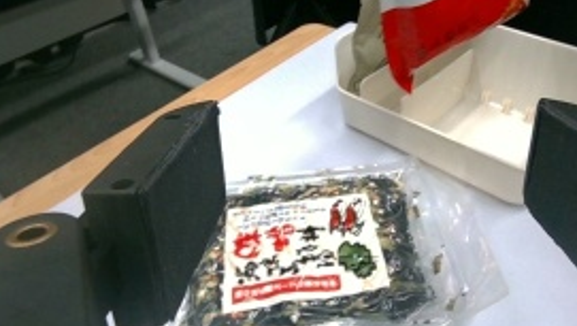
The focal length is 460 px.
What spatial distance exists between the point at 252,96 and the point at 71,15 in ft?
4.610

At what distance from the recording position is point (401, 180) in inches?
16.00

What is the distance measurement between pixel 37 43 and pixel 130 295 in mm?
1831

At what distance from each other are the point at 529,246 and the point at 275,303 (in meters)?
0.204

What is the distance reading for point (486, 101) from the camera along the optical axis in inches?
18.81

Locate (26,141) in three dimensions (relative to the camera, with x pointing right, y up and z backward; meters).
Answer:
(-0.885, 0.074, -1.694)

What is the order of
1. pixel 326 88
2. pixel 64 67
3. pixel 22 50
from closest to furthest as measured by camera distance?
1. pixel 326 88
2. pixel 22 50
3. pixel 64 67

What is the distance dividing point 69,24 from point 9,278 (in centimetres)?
185.5

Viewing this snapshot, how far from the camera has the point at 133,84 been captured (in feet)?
6.264

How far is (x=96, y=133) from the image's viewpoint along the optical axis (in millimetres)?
1689

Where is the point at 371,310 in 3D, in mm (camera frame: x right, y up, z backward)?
(57, -99, -309)

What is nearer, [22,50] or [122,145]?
[122,145]

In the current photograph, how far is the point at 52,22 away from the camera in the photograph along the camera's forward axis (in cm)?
165.9

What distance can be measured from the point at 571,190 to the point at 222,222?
0.327 m

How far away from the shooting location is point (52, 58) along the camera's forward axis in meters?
2.074

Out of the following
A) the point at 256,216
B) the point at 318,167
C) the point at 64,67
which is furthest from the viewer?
the point at 64,67

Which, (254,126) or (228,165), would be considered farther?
(254,126)

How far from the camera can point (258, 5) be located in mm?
1592

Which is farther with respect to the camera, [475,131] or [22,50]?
[22,50]

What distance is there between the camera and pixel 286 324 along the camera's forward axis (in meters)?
0.313

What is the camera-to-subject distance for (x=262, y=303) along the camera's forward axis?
1.071 ft

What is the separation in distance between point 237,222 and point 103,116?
5.020 feet

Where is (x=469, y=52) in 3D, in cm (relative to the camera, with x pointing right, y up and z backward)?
(18.7, 11.5, -45.6)
